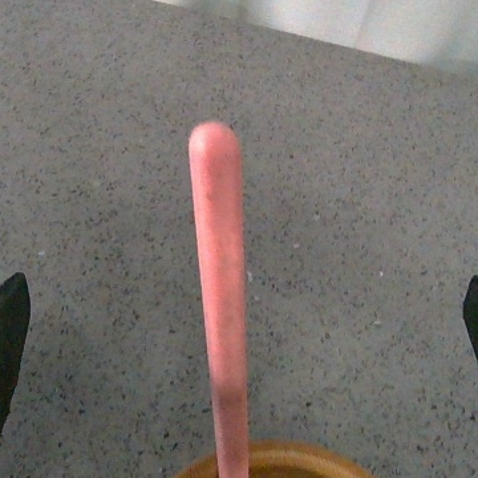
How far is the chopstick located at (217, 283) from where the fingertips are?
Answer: 1.1 centimetres
